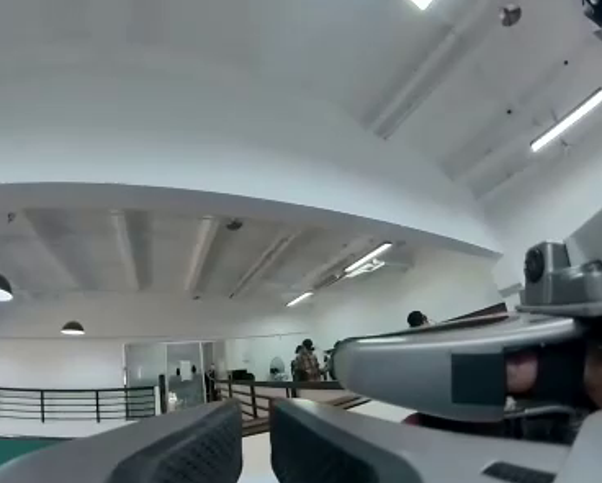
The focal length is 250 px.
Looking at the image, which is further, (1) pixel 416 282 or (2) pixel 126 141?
(1) pixel 416 282

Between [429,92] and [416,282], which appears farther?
[416,282]

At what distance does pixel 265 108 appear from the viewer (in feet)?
6.522

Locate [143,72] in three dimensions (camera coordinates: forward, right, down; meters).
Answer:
(1.527, -1.145, -1.390)

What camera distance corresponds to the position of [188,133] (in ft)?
4.759

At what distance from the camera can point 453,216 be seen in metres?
3.089

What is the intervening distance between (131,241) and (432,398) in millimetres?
4270

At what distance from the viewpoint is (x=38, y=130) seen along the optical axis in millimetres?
912

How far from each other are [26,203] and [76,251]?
10.181 ft

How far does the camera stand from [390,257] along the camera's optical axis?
17.217ft

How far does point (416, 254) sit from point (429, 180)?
2.922 m

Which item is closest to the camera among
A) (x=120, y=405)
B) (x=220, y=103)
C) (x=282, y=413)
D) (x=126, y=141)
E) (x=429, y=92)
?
(x=282, y=413)

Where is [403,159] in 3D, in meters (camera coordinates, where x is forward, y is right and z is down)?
(2.955, 1.239, -0.993)

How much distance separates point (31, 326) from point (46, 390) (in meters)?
1.513

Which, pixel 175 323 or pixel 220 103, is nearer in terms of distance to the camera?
pixel 220 103

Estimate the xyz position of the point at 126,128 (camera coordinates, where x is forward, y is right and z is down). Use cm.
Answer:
(122.7, -101.5, -73.9)

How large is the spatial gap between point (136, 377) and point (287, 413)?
21.381 ft

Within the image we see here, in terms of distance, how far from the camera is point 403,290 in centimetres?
565.4

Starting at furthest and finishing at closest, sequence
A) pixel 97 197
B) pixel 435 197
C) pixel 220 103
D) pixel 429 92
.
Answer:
pixel 435 197, pixel 429 92, pixel 220 103, pixel 97 197

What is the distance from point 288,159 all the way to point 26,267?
15.932 ft

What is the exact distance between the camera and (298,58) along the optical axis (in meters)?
2.100

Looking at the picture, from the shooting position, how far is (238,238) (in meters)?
3.991

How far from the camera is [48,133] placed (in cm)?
94.0
